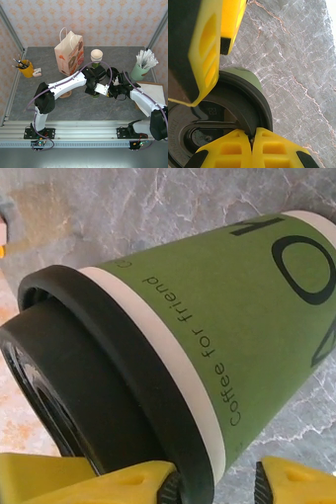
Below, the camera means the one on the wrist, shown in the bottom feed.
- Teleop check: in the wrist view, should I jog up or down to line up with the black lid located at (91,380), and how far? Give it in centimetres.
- 2.3 cm up.
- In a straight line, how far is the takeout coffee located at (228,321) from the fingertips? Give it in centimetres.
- The fingertips are 3.9 cm from the takeout coffee located at (228,321).
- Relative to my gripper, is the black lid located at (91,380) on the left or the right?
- For the black lid located at (91,380), it's left.
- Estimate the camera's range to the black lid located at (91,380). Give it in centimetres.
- Roughly 8.8 cm.
